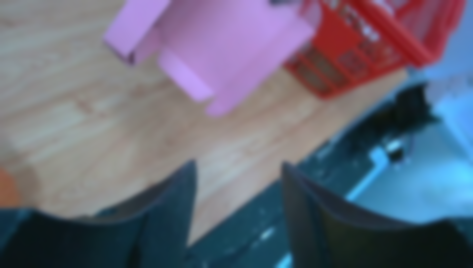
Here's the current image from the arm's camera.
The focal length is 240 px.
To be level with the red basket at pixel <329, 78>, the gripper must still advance 31.9 centimetres.
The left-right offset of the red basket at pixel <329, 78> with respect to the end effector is 18.1 centimetres right.
